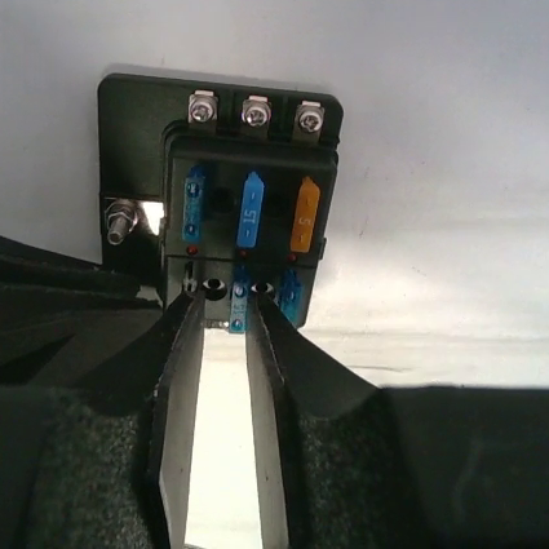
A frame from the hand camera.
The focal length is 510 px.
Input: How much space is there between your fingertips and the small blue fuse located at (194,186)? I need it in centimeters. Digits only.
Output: 3.6
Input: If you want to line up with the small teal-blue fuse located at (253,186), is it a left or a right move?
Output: right
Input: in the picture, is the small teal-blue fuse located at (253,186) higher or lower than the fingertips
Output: higher
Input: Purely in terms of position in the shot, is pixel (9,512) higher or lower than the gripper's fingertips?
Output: lower
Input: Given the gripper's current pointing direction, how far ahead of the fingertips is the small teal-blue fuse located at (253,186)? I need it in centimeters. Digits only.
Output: 1.5
